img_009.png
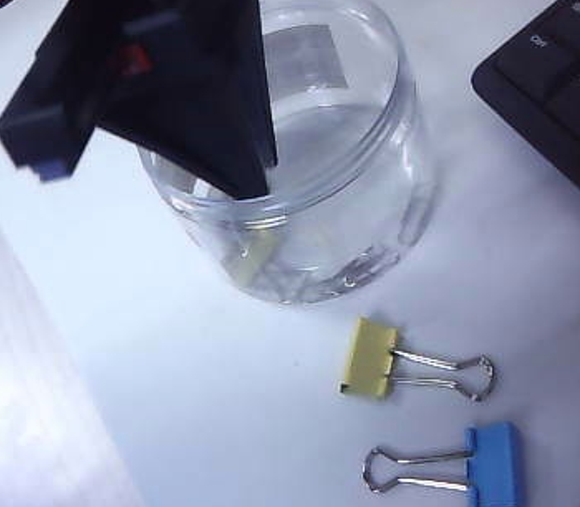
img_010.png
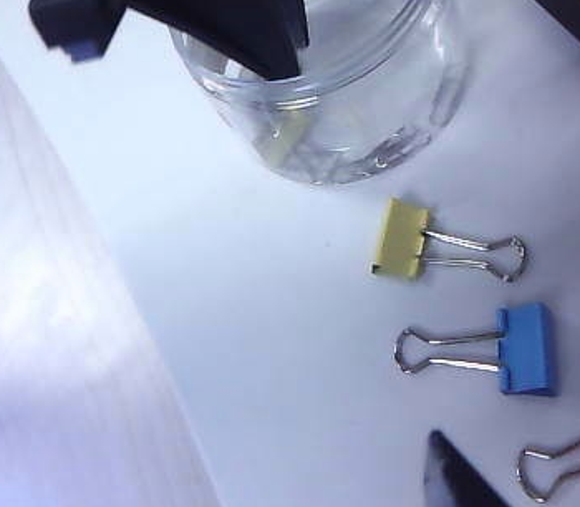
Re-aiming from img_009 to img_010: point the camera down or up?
down
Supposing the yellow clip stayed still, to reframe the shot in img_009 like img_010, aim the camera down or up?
down
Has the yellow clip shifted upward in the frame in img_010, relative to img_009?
yes
